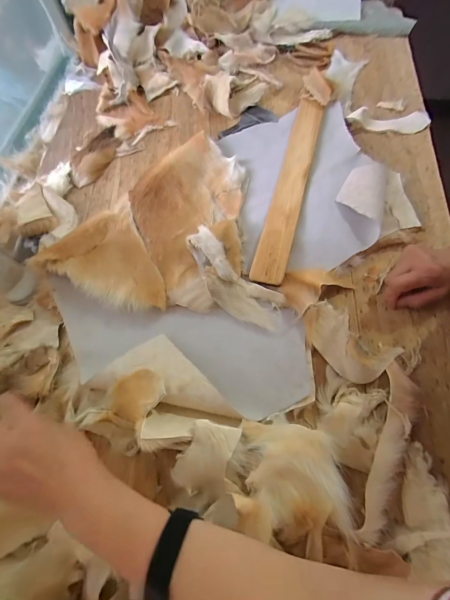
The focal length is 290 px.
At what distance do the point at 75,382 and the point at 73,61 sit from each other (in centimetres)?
79.7

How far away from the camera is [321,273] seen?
17.55 inches

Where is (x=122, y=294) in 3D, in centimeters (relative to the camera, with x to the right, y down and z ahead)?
(-15.9, -0.9, 44.3)

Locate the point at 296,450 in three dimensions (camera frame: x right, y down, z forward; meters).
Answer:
(0.081, 0.171, 0.325)

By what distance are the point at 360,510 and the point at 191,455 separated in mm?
200

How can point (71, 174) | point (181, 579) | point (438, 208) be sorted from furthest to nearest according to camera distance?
point (71, 174), point (438, 208), point (181, 579)

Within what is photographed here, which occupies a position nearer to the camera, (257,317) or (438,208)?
(257,317)

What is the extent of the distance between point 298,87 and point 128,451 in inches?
30.47

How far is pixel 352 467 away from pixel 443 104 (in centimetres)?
209.7

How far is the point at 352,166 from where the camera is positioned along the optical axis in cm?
51.4

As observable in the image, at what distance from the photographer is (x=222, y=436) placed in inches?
13.34

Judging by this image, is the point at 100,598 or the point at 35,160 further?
the point at 35,160

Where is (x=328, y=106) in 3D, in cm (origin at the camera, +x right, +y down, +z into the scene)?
(20.6, -38.6, 57.1)

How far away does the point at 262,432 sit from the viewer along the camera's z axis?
1.147 ft

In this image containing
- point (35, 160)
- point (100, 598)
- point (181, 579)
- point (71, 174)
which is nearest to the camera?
point (181, 579)

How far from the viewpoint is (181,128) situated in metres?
0.611

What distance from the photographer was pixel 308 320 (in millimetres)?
412

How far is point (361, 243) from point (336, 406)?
0.251m

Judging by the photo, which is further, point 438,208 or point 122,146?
point 122,146

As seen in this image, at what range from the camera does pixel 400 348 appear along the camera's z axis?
1.312ft

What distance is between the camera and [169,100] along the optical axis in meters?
0.654

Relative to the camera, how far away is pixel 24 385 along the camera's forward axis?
0.385 metres

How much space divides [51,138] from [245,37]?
50.4 cm
